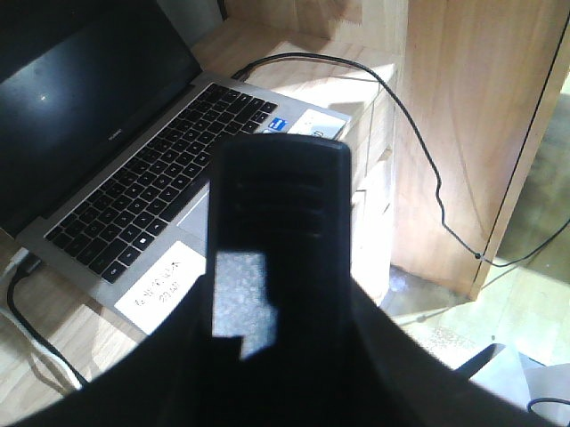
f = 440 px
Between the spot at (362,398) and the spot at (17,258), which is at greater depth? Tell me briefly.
It would be the spot at (17,258).
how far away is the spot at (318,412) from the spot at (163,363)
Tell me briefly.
Around 37 mm, point to point.
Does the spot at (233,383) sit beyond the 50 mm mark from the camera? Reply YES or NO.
YES
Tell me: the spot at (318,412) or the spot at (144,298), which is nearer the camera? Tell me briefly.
The spot at (318,412) is closer to the camera.
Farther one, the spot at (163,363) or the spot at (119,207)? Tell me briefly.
My answer is the spot at (119,207).
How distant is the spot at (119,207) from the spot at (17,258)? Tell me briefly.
Straight line: 109 mm.
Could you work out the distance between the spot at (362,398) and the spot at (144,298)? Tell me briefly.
327 mm
